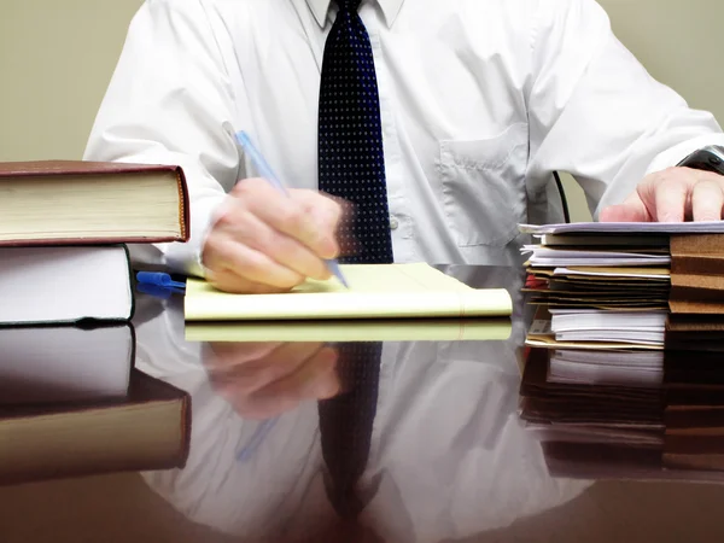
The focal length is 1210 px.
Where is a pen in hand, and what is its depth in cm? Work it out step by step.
Position in the image: (279, 187)
Edges: (238, 132), (348, 287)
Apparent span = √((348 - 238)² + (287 - 132)²) = 190 px
Real span ≈ 13.4 cm
Depth = focal length × real span / apparent span = 1210 × 13.4 / 190 = 85.3 cm
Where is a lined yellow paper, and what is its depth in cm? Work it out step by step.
Position in the image: (356, 299)
Edges: (185, 302), (508, 295)
Apparent span = √((508 - 185)² + (302 - 295)²) = 323 px
Real span ≈ 21.3 cm
Depth = focal length × real span / apparent span = 1210 × 21.3 / 323 = 79.8 cm
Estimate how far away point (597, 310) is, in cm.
73.4
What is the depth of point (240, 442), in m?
0.573
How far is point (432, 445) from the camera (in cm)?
57.0
